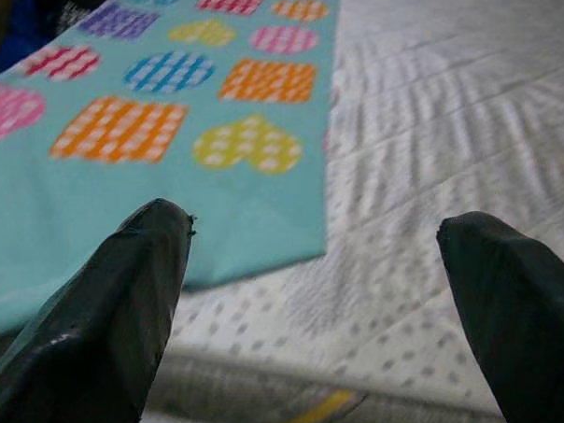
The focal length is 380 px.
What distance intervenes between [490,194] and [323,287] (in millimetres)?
232

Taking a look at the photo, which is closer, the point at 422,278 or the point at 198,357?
the point at 198,357

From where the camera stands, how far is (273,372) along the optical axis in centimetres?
27.4

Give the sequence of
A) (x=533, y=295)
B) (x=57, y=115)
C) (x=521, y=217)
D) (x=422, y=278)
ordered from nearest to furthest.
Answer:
(x=533, y=295)
(x=422, y=278)
(x=521, y=217)
(x=57, y=115)

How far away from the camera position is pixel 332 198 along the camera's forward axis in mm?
404

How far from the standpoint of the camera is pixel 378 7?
864mm

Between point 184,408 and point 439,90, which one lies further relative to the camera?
point 439,90

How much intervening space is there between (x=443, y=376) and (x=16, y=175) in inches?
17.76

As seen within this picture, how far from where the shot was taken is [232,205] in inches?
15.05

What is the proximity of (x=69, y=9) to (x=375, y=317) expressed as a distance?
48.29 inches

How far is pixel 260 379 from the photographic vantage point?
272mm

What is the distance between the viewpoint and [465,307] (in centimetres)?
9.1

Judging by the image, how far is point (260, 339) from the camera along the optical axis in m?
0.290

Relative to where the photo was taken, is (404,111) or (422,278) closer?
(422,278)

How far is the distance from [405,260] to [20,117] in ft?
1.638

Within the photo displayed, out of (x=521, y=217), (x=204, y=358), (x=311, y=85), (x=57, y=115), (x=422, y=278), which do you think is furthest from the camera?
(x=311, y=85)

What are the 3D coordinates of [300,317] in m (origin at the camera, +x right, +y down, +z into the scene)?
(0.015, 0.085, 0.304)

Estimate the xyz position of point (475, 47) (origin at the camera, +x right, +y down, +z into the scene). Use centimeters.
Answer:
(37.2, -31.6, 71.8)

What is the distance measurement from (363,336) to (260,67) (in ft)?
1.557

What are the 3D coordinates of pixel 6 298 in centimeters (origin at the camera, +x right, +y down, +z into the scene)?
(-21.1, 6.7, 29.4)

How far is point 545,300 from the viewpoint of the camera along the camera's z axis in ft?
0.203

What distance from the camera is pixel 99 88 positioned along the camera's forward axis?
0.550 meters

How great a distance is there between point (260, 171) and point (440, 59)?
1.501ft
